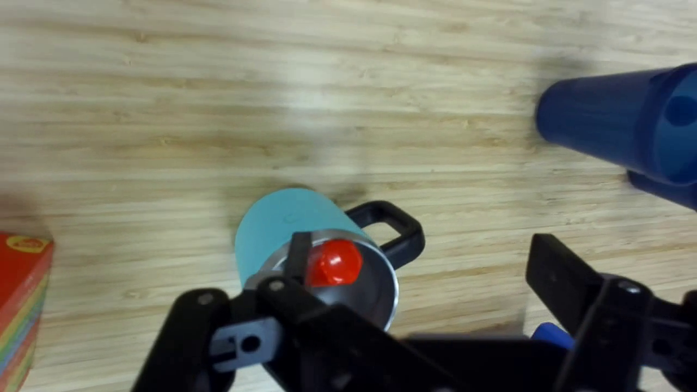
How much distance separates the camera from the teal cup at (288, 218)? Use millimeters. About 255 mm.
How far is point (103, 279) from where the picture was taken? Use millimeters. Its depth is about 293 mm.
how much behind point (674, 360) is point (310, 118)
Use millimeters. Just about 195 mm.
